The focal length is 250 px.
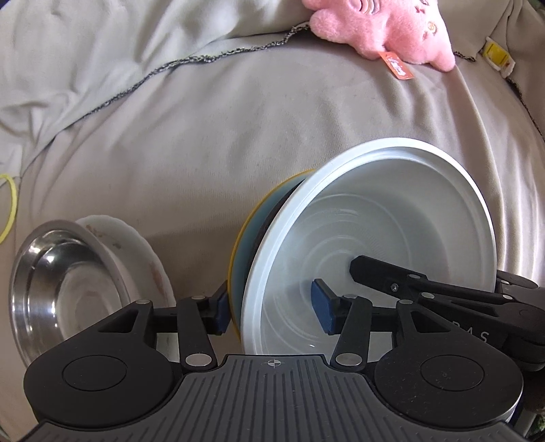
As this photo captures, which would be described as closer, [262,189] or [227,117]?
[262,189]

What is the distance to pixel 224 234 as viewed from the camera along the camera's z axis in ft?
0.739

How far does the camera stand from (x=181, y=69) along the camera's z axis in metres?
0.287

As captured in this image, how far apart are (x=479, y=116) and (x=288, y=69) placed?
0.892 feet

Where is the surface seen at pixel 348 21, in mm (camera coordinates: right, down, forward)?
(98, -264, 240)

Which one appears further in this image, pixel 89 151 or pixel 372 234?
pixel 89 151

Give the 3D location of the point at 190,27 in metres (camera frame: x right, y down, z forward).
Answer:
(-0.112, -0.266, 0.253)

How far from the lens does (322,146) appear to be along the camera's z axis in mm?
244

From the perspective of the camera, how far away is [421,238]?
0.157 meters

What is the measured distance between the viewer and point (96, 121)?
0.272 m

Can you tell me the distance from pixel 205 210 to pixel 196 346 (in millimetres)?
176

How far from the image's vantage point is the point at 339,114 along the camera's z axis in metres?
0.254

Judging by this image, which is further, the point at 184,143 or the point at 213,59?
the point at 213,59

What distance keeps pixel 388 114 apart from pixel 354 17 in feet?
0.470

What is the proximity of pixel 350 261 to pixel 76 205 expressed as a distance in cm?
29.9

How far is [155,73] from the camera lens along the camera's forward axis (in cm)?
28.2

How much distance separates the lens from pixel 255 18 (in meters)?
0.271

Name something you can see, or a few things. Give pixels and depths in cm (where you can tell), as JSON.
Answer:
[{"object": "white plastic bowl", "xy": [391, 217], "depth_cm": 16.4}, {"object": "yellow ring", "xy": [10, 203]}, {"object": "yellow-rimmed plate", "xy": [238, 245]}, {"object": "steel bowl", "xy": [57, 282], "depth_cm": 18.0}, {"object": "grey blanket", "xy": [238, 119], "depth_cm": 25.6}, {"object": "white scalloped plate", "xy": [143, 255], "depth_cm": 18.6}]
